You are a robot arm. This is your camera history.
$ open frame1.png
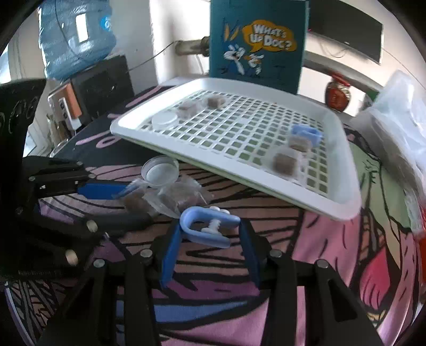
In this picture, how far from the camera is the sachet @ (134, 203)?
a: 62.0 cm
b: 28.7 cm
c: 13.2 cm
c: 13.2 cm
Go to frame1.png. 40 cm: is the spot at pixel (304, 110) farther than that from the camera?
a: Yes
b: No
b: No
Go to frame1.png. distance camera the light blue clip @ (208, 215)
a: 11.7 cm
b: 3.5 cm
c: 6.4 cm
a: 11.7 cm
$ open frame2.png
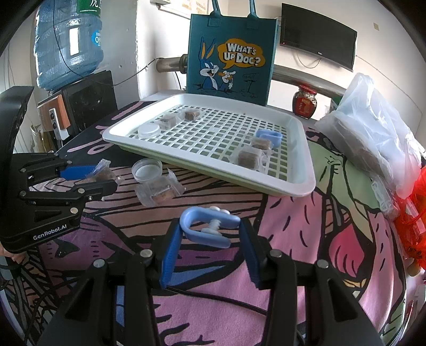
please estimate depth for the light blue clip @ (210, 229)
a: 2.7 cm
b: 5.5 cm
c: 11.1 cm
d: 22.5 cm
c: 11.1 cm
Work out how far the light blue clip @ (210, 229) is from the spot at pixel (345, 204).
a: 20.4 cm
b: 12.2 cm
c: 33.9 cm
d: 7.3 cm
a: 20.4 cm
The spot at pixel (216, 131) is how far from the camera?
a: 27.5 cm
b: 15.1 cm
a: 27.5 cm
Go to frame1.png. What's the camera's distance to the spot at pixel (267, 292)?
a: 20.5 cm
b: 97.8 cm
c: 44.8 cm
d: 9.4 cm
d: 9.4 cm
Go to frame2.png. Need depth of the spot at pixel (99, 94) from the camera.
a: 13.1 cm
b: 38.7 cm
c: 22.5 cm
b: 38.7 cm
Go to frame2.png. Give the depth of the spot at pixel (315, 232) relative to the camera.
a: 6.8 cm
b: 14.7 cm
b: 14.7 cm
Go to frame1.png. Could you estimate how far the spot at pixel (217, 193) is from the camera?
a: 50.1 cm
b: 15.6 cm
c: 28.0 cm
b: 15.6 cm
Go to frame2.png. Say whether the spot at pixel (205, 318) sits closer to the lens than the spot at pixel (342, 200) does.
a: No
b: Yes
b: Yes
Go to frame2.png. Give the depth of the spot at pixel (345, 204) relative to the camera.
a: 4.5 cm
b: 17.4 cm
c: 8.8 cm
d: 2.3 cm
b: 17.4 cm
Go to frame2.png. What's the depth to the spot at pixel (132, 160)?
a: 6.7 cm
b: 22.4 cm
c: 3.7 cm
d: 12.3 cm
b: 22.4 cm
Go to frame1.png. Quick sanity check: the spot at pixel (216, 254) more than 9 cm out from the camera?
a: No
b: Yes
b: Yes
